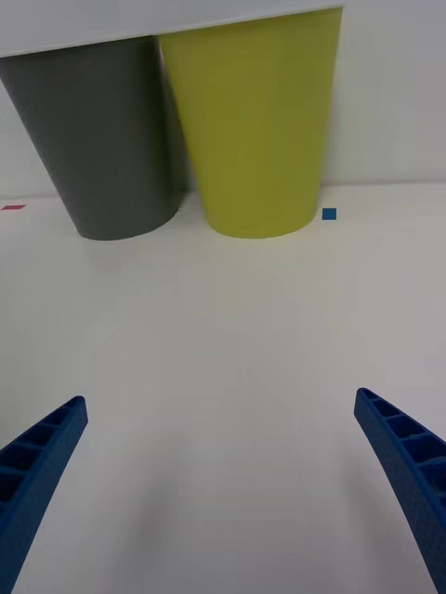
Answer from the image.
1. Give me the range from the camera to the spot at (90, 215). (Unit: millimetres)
Approx. 499 millimetres
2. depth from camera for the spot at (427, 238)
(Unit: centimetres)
Approx. 42.8 centimetres
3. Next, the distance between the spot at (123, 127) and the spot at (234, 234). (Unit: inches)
Approx. 7.3 inches
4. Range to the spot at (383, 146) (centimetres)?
Approx. 53.7 centimetres
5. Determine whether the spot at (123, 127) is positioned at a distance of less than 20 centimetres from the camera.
No
